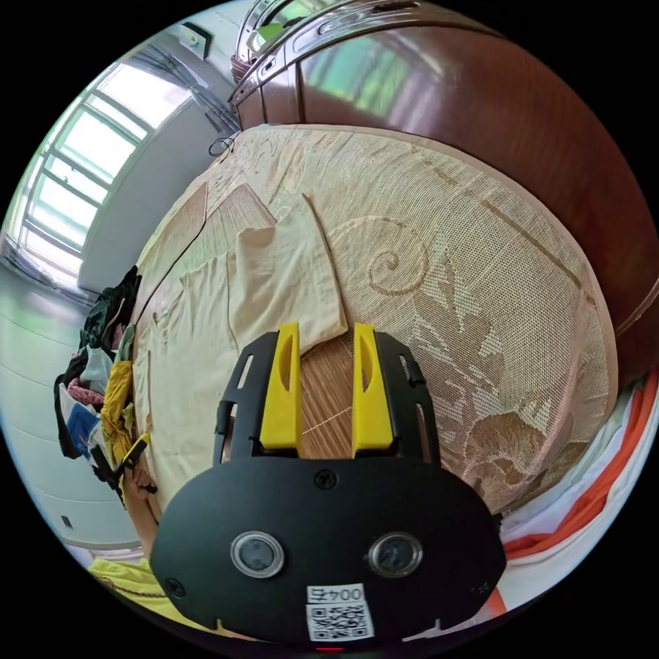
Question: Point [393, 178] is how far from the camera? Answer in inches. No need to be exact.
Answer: about 5 in

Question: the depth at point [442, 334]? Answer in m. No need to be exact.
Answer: about 0.14 m

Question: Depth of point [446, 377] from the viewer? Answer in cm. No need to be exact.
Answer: about 13 cm

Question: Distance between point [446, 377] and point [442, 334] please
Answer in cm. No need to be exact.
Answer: about 3 cm

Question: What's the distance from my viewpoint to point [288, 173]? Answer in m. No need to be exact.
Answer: about 0.27 m

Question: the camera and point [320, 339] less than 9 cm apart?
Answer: no

